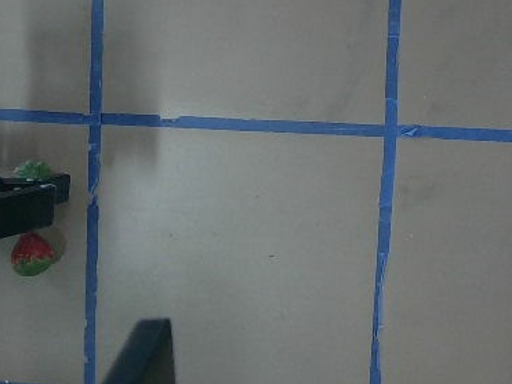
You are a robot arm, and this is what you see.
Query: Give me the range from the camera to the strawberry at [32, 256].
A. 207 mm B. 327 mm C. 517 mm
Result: C. 517 mm
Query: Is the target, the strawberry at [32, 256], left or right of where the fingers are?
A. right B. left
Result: B. left
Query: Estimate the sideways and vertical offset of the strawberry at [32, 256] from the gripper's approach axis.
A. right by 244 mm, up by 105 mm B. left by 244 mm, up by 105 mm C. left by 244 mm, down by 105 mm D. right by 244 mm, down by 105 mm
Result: C. left by 244 mm, down by 105 mm
